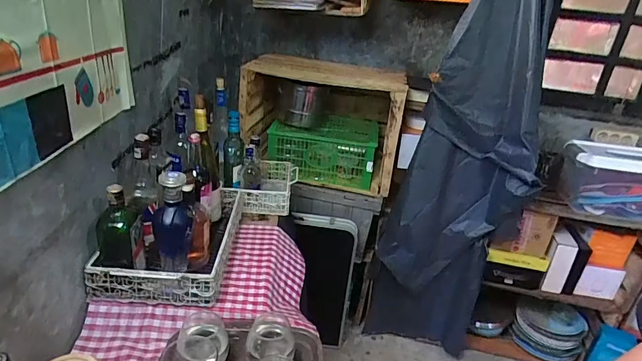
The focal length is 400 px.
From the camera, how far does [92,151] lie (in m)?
0.808

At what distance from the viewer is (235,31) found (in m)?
1.801

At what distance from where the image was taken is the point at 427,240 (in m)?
1.476

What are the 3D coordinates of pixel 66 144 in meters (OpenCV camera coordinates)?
(-0.452, -0.064, 0.717)

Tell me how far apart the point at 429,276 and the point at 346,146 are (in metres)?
0.604

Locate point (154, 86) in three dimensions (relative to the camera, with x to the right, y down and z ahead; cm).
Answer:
(-47.8, -27.1, 115.5)

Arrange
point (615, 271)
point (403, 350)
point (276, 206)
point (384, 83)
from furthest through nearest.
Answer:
point (403, 350) > point (615, 271) > point (384, 83) > point (276, 206)

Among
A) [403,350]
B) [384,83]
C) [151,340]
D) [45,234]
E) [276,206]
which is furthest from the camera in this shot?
[403,350]

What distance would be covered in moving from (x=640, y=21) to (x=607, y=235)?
2.472ft

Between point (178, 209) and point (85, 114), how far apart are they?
0.255m

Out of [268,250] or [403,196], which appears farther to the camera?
[403,196]

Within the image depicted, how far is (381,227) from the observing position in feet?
5.000

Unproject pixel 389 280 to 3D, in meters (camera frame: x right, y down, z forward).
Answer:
(0.284, 0.411, 1.661)

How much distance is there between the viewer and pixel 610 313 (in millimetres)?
1478

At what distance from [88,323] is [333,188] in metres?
0.911

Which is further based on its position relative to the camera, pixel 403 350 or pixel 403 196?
pixel 403 350

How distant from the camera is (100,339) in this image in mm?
778

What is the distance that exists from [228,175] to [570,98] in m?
1.289

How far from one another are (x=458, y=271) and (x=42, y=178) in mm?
1382

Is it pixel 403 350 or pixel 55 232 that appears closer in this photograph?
pixel 55 232

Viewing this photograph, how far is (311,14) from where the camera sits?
142.6 cm

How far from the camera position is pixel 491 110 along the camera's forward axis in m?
1.285

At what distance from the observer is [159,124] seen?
117.2cm
